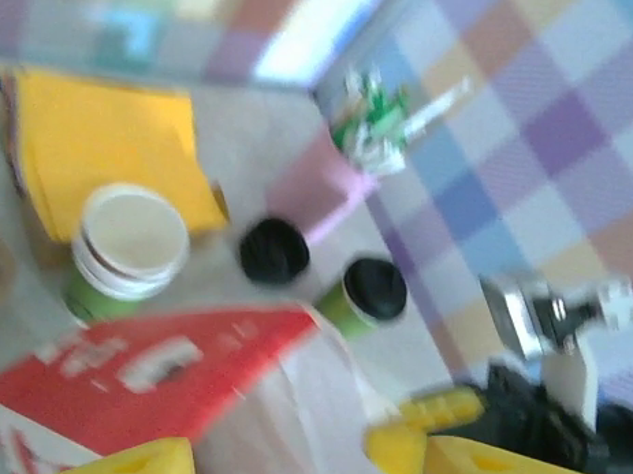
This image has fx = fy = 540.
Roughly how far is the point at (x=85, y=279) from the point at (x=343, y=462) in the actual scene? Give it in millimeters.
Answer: 284 mm
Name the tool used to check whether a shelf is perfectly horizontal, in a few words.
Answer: a spirit level
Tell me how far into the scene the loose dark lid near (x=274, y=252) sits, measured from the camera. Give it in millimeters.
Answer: 686 mm
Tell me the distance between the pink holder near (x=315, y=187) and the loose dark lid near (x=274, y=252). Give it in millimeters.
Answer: 98 mm
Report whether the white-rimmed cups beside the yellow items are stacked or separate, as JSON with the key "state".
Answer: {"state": "stacked"}
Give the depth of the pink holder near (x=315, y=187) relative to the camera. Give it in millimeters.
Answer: 696 mm
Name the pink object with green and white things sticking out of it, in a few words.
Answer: a pink holder
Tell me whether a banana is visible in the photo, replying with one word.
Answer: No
